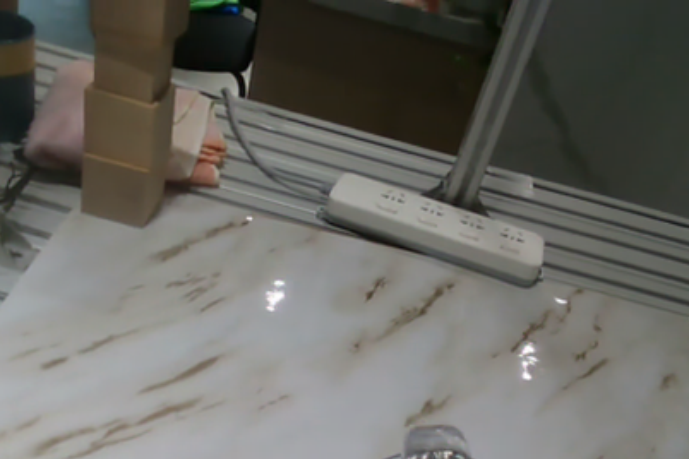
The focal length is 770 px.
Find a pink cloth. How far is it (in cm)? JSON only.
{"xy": [53, 143], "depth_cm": 73.4}
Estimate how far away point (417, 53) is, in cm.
219.0
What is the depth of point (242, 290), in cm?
66.8
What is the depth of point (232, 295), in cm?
65.9
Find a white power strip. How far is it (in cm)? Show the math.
Location: (374, 208)
Edges: (331, 194), (541, 263)
Apparent size = √((541 − 331)² + (263 − 194)²) = 221 px
Real size ≈ 21.8 cm
Depth = focal length × real size ÷ apparent size = 770 × 21.8 ÷ 221 = 76.0 cm
